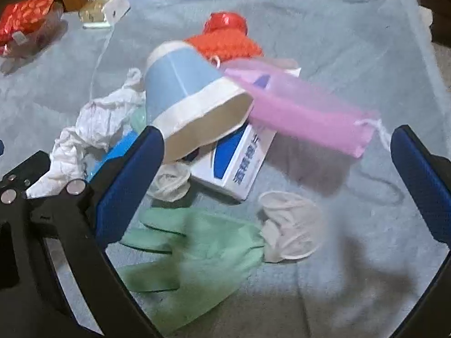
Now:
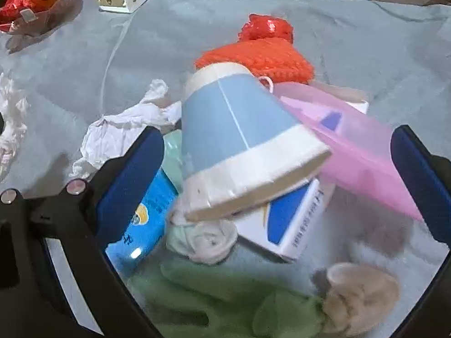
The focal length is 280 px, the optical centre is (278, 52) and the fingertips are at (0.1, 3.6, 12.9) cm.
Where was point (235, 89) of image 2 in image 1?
[179, 58]
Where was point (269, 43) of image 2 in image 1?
[222, 33]
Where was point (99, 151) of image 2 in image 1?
[90, 128]
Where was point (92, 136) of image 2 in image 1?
[84, 117]
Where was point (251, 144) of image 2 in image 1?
[189, 93]
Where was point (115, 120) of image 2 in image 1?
[102, 102]
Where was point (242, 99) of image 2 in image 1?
[184, 64]
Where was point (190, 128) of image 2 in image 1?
[149, 90]
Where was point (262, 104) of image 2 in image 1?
[199, 66]
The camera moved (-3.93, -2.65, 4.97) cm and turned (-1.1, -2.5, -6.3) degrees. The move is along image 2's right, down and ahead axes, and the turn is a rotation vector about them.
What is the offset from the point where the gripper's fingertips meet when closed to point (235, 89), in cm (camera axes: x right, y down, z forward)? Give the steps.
Same point in image 1: (179, 58)
Lens distortion: small
Without the rotation = (179, 58) rotated by (1.1, 2.5, 6.3) degrees = (193, 43)
Parallax in y = 43 - 89 = -46 px
Pixels from centre = 43 - 52 = -9 px
Depth = (focal length × move down - pixels from centre × move ahead) / parallax = (280 × (-2.65) - (-9) × 4.97) / (-46) = (-742 - (-44.73)) / (-46) = -697.27 / (-46) = 15.2 cm
Right of the camera = (x - centre x) × depth / focal length = (235 - 278) × 15.2 / 280 = -2.3 cm
Down from the camera = (y - centre y) × depth / focal length = (89 - 52) × 15.2 / 280 = 2.0 cm
Offset = (right, down, depth) - fingertips = (-2.3, 2.0, 15.2) - (0.1, 3.6, 12.9) = (-2.4, -1.6, 2.3) cm
Would the fingertips close on that exact spot? no
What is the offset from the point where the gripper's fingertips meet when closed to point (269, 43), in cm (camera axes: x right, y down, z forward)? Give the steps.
Same point in image 1: (222, 33)
Lens distortion: small
Without the rotation = (222, 33) rotated by (1.1, 2.5, 6.3) degrees = (237, 22)
Parallax in x = 237 - 269 = -32 px
Pixels from centre = 237 - 278 = -41 px
Depth = (focal length × move right - pixels from centre × move ahead) / parallax = (280 × (-3.93) - (-41) × 4.97) / (-32) = (-1100.4 - (-203.77)) / (-32) = -896.63 / (-32) = 28.0 cm
Right of the camera = (x - centre x) × depth / focal length = (269 - 278) × 28.0 / 280 = -0.9 cm
Down from the camera = (y - centre y) × depth / focal length = (43 - 52) × 28.0 / 280 = -0.9 cm
Offset = (right, down, depth) - fingertips = (-0.9, -0.9, 28.0) - (0.1, 3.6, 12.9) = (-1.0, -4.5, 15.1) cm
Would the fingertips close on that exact spot? no
